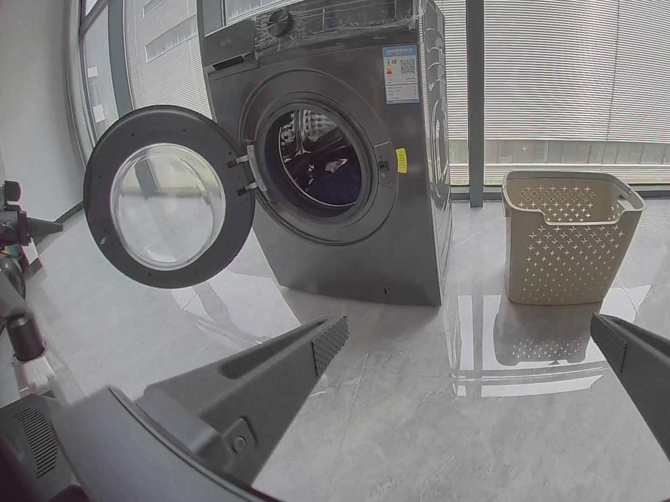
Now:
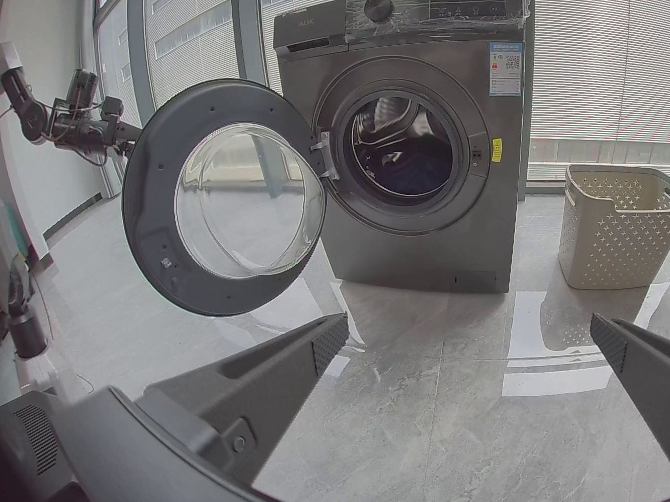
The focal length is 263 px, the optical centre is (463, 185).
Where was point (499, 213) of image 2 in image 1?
[417, 224]
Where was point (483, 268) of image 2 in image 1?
[411, 280]
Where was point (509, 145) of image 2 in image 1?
[412, 155]
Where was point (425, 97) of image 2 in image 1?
[328, 108]
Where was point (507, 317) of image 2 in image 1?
[436, 331]
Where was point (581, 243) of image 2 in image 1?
[514, 256]
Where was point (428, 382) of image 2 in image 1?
[347, 393]
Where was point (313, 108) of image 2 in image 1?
[238, 122]
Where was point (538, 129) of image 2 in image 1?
[496, 132]
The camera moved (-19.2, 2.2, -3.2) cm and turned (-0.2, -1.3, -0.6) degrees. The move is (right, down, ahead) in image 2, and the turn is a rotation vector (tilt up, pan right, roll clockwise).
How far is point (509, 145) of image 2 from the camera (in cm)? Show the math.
In image 1: (412, 155)
Lens distortion: small
Without the rotation = (412, 155) rotated by (0.2, 1.3, 0.6) degrees = (418, 154)
Shift in x = 418 − 509 = -91 px
Pixels from centre = 418 − 463 = -45 px
Depth = (focal length × move right − pixels from centre × move ahead) / shift = (263 × (-19.2) − (-45) × (-3.2)) / (-91) = (-5049.6 − 144) / (-91) = -5193.6 / (-91) = 57.1 cm
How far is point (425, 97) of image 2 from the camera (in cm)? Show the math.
In image 1: (328, 108)
Lens distortion: too large to triangulate
Depth by eye ≈ 54.9 cm
